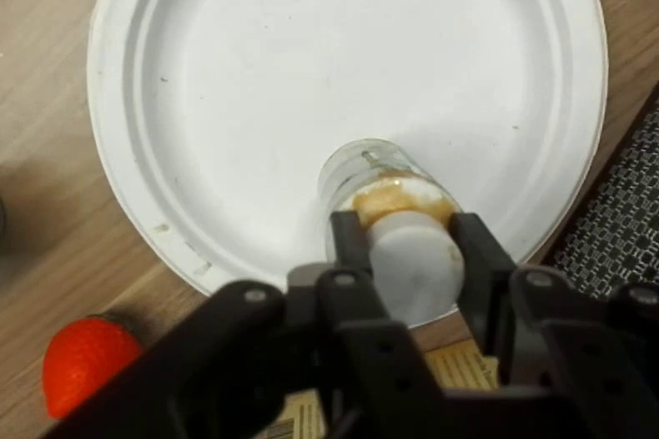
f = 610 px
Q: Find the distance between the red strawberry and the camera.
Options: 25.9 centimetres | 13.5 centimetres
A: 25.9 centimetres
